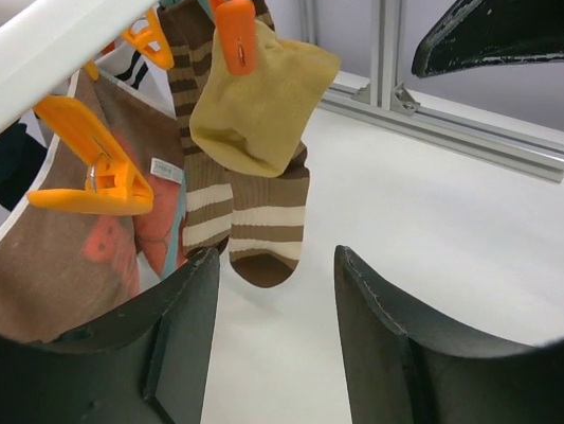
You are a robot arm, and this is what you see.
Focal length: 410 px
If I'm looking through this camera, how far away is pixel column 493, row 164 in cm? 64.5 centimeters.
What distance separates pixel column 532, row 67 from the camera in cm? 70.0 centimeters.
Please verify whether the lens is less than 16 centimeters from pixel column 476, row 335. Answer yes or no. Yes.
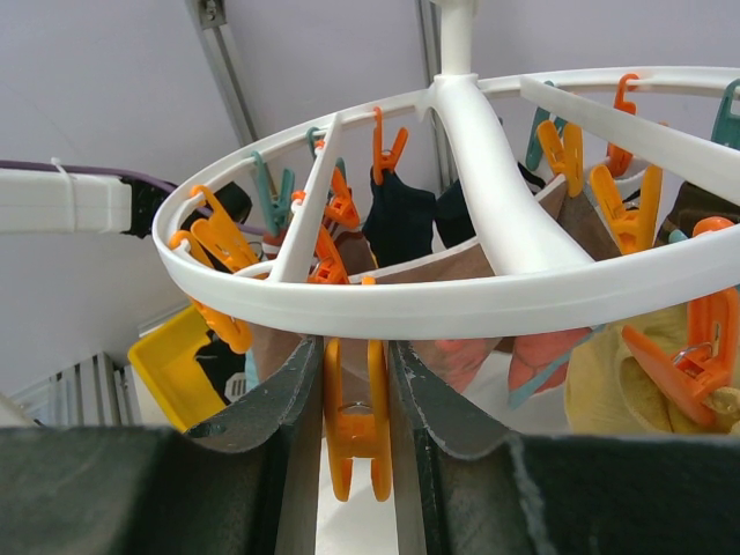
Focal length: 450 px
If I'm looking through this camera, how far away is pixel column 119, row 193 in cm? 43.5 centimeters.
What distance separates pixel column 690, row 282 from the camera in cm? 11.3 centimeters.
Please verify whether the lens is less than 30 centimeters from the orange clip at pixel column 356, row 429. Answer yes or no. Yes.
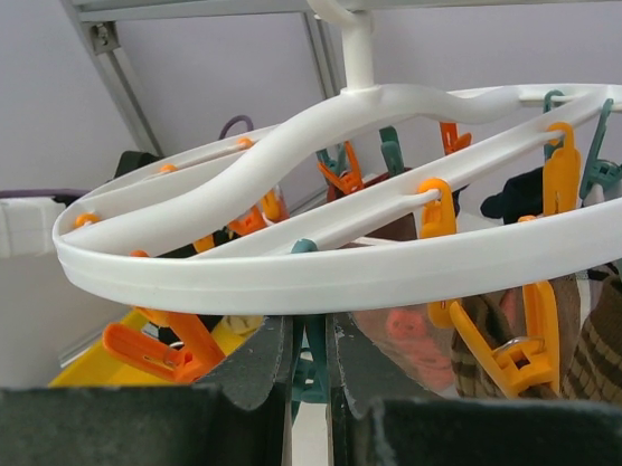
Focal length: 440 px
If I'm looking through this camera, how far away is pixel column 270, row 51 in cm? 75.4 centimeters.
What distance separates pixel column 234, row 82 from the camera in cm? 73.5 centimeters.
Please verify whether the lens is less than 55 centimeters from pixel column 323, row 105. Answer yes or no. Yes.
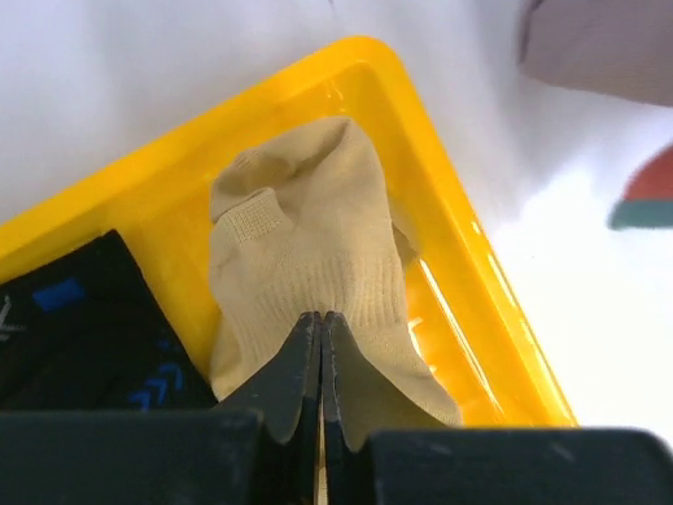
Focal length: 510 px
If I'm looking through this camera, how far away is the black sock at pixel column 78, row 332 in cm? 22.7 centimeters.
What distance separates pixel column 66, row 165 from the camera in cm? 25.0 centimeters.
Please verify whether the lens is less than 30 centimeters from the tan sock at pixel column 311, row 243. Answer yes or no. Yes.
